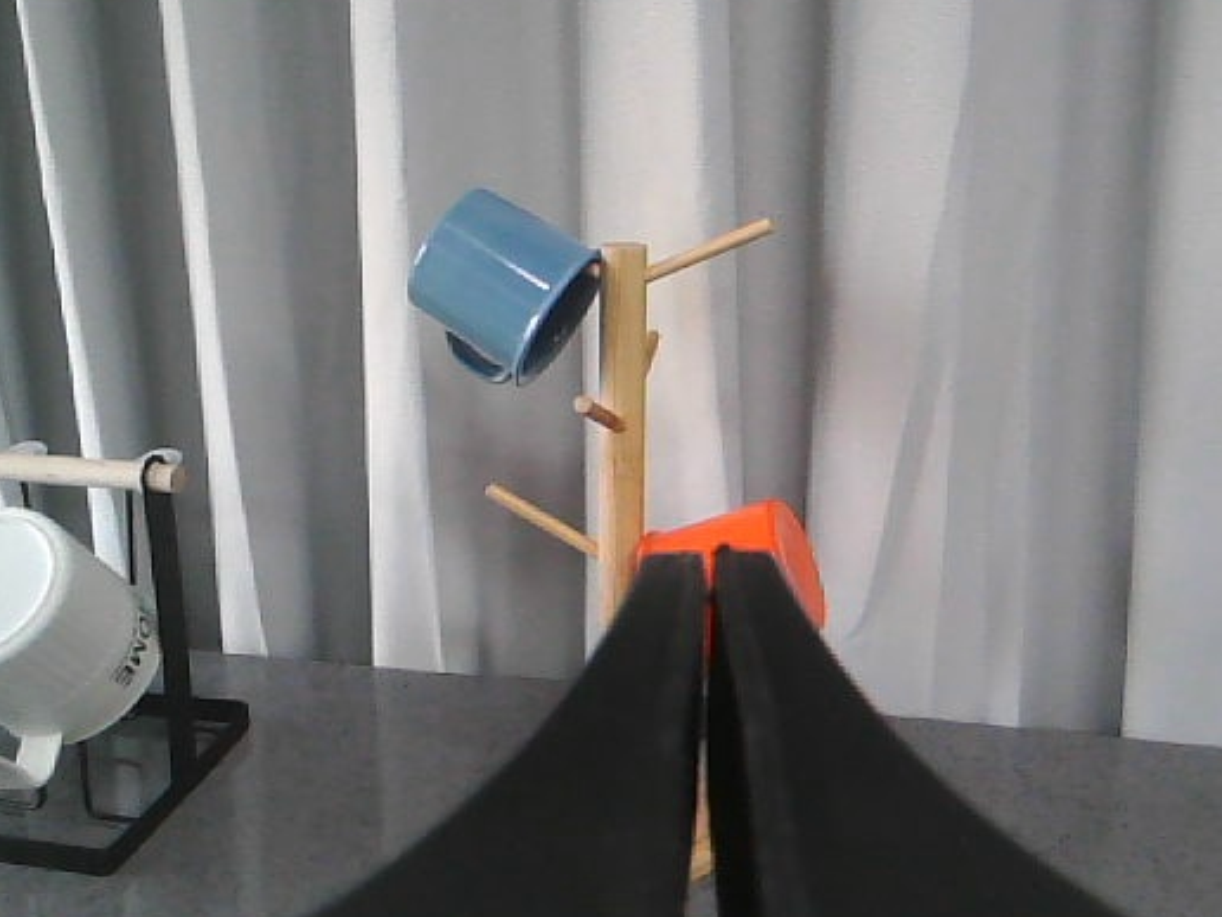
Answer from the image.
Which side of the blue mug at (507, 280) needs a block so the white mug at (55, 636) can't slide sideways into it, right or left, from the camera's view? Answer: left
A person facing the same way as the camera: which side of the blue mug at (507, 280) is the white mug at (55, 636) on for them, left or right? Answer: left
